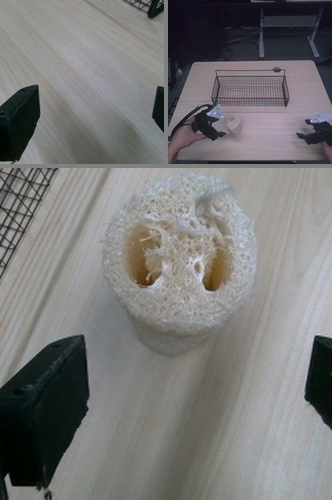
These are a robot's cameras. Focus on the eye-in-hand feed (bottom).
Question: Can you estimate how wide the loofah at (180, 265) actually is?
[A] 8.1 cm
[B] 11.6 cm
[C] 16.6 cm
[D] 5.7 cm
Answer: D

